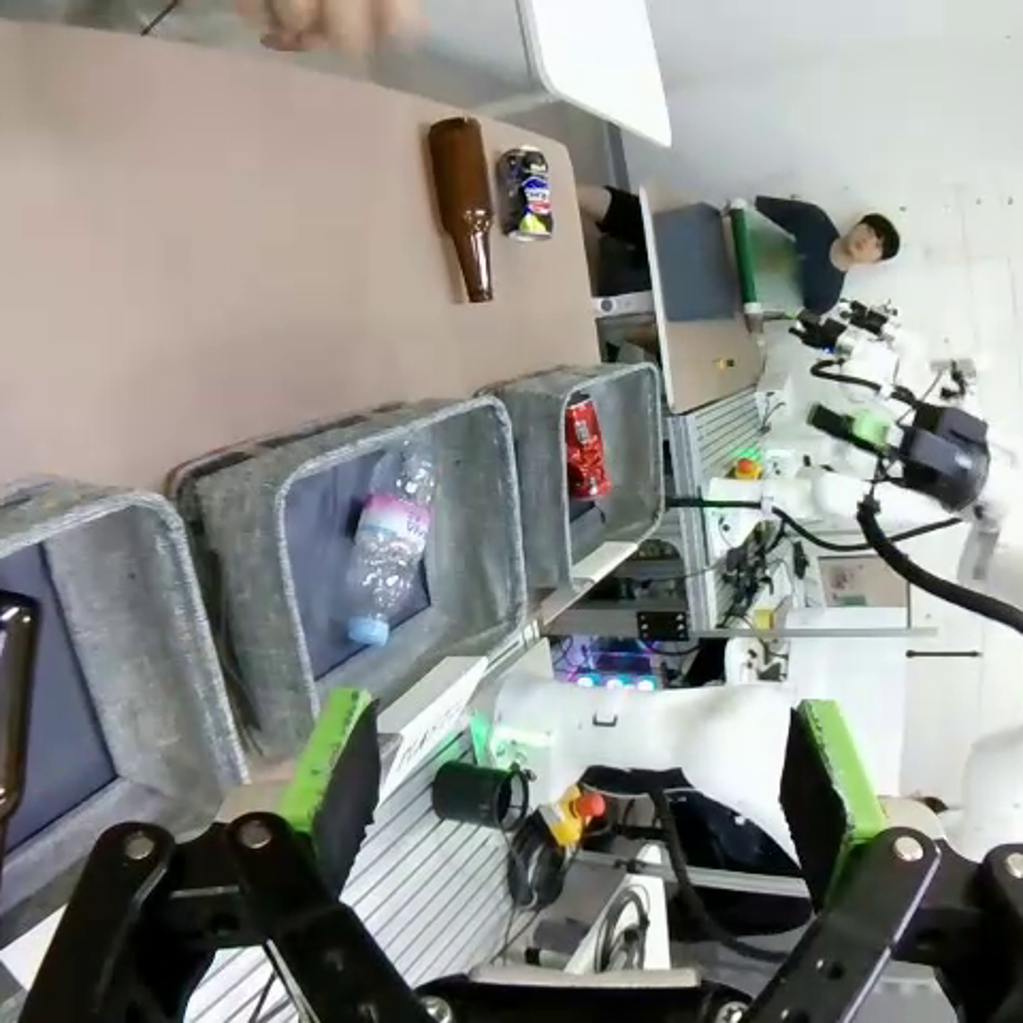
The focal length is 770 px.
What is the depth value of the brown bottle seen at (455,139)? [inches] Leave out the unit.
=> 28
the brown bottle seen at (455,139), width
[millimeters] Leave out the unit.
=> 52
